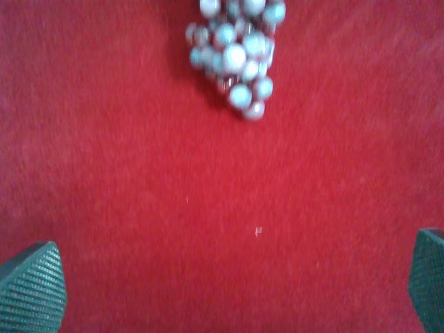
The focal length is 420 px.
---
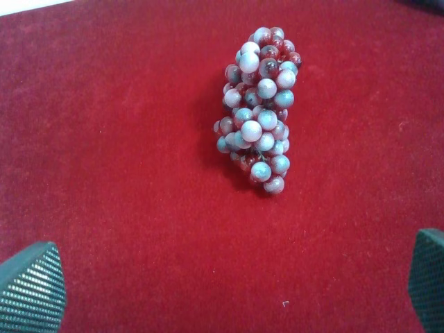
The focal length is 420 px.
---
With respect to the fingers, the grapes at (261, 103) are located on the right.
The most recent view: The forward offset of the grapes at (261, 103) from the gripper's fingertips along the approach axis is 28.5 cm.
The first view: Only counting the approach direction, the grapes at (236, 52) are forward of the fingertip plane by 21.5 cm.
